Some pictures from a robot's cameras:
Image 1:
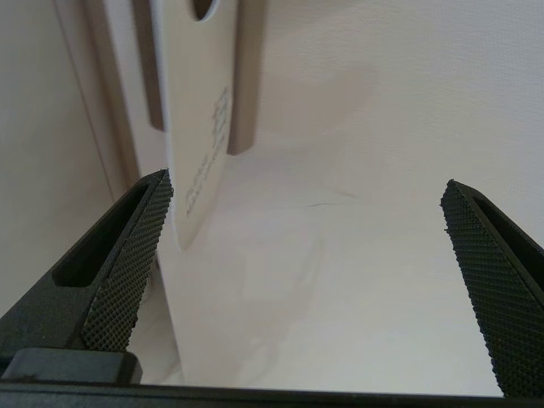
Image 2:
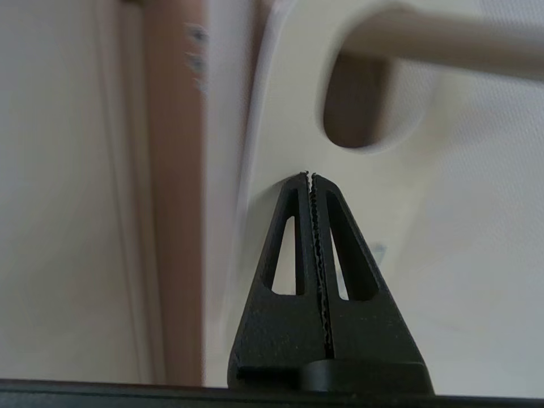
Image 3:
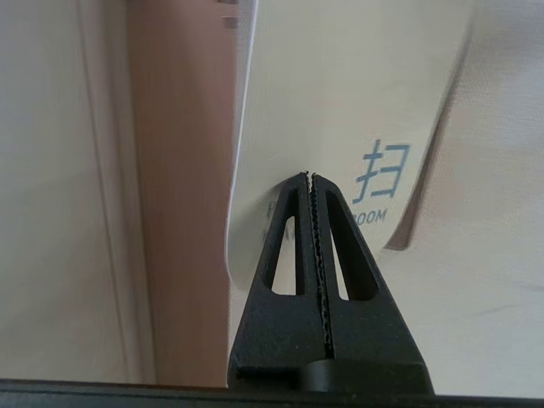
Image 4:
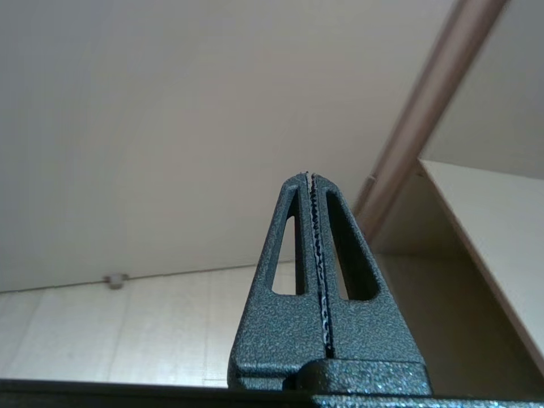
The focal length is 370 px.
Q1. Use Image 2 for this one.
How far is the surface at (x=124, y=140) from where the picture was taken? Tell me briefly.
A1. Around 590 mm.

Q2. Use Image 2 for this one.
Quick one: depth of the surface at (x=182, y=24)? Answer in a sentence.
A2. It's about 499 mm away.

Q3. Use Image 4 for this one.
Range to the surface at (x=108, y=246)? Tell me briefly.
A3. Looks like 807 mm.

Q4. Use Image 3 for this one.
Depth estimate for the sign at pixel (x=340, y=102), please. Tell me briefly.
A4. Close to 134 mm.

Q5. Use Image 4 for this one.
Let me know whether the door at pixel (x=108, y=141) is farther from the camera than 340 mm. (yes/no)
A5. yes

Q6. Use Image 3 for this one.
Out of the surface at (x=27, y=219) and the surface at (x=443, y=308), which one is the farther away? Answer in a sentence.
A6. The surface at (x=27, y=219) is farther.

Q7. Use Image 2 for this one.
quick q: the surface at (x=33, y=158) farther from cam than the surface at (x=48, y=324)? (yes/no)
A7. no

